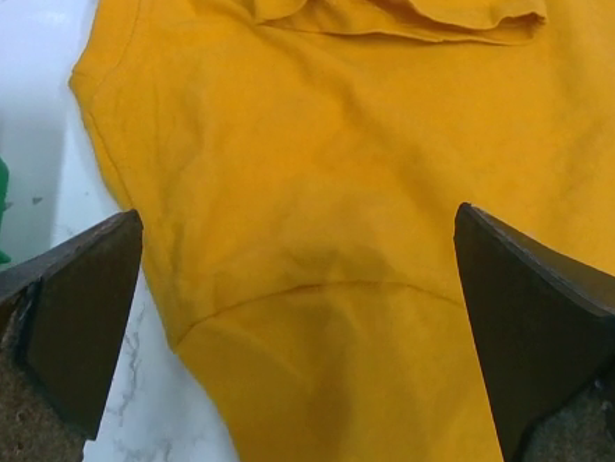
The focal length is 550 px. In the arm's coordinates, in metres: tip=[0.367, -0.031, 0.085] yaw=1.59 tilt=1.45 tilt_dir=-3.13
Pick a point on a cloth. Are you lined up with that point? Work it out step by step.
Cloth: pixel (361, 31)
Going straight down, the gripper lands at: (298, 278)
Offset right in the image ≈ 0.030 m
Offset up in the image ≈ 0.123 m
Image right, in the arm's axes = (cos(yaw), sin(yaw)) = (cos(1.59), sin(1.59)) = (-0.019, 1.000)
Image up, in the arm's axes = (-sin(yaw), cos(yaw)) = (-1.000, -0.019)
Move = offset right × image right + offset up × image up = 0.030 × (-0.019, 1.000) + 0.123 × (-1.000, -0.019) = (-0.124, 0.028) m
Target = tip + move = (0.367, -0.031) + (-0.124, 0.028) = (0.243, -0.003) m
Length of the move = √((-0.124)² + 0.028²) = 0.127 m
Lined up (within 0.02 m)? 0.127 ≥ 0.02, so no
